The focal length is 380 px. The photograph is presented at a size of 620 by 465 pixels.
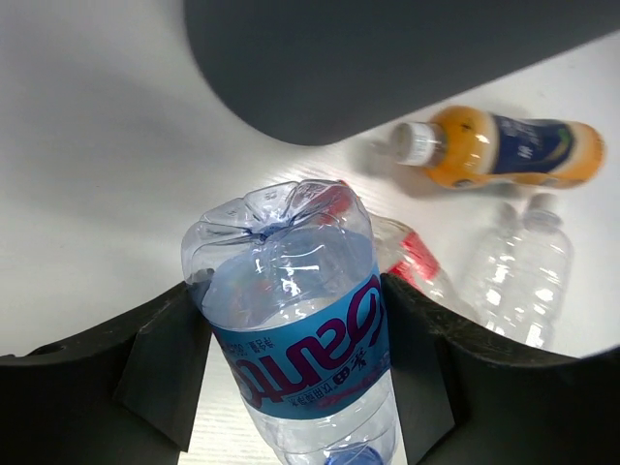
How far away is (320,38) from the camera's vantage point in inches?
5.71

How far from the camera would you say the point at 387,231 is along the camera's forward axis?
24.4 centimetres

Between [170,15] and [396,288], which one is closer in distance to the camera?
[396,288]

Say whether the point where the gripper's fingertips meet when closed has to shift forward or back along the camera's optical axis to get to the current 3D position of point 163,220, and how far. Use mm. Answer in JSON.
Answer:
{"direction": "forward", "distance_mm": 73}

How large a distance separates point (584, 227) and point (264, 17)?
0.44 metres

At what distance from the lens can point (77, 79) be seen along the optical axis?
20.6 cm

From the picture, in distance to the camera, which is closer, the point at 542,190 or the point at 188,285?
the point at 188,285

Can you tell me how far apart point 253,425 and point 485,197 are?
28.0 centimetres

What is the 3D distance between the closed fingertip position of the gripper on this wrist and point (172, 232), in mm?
109

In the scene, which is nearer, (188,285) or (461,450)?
(461,450)

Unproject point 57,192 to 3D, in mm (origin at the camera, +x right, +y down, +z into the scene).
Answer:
(-135, -24, 199)

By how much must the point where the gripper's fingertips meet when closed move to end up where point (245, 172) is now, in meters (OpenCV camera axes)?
(-0.038, -0.059, 0.098)

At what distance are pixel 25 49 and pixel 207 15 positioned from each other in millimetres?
99

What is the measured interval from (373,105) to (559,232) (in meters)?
0.24

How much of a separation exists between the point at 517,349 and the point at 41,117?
0.777 ft

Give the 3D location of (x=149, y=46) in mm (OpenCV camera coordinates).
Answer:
(-97, -114, 224)

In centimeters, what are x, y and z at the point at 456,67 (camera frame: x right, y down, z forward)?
(5.4, -6.4, 14.1)

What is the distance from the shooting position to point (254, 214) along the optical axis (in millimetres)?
115

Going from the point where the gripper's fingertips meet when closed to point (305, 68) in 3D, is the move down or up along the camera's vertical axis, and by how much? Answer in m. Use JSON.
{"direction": "up", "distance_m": 0.091}

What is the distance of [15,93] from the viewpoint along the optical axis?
19.3 cm

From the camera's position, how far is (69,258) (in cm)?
20.0

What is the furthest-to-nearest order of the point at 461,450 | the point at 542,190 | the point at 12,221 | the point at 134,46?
1. the point at 542,190
2. the point at 134,46
3. the point at 12,221
4. the point at 461,450

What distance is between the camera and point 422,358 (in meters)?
0.09

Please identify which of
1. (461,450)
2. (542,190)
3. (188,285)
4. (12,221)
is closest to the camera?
(461,450)

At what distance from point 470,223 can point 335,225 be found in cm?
26.7

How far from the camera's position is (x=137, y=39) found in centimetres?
22.1

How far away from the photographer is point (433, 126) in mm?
269
